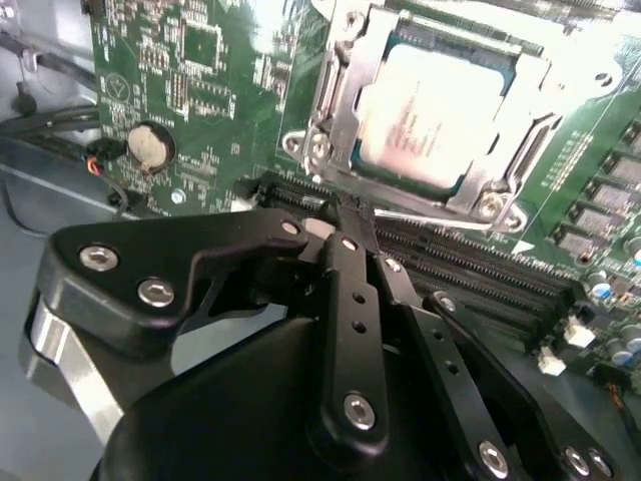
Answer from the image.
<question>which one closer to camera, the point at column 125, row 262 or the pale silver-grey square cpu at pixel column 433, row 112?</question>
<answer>the point at column 125, row 262</answer>
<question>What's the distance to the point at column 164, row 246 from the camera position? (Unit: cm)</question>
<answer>8.1 cm</answer>
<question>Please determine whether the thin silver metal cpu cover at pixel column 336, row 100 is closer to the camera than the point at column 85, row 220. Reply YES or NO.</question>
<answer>YES</answer>
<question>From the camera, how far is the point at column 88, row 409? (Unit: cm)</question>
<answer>6.6 cm</answer>
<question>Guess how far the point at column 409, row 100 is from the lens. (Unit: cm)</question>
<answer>13.7 cm</answer>
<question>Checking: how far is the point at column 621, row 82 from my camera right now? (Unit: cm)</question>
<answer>12.3 cm</answer>
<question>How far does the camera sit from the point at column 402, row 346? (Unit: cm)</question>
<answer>9.6 cm</answer>
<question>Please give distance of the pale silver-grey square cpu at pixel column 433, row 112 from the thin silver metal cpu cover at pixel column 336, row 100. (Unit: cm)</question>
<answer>3.5 cm</answer>
